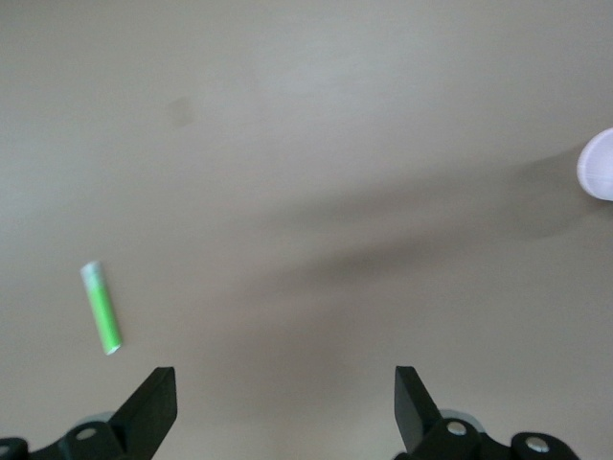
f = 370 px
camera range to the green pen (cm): 51.9
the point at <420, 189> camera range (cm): 43.8
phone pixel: Can't see any phone.
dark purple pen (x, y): No dark purple pen in this image.
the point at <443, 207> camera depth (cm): 44.2
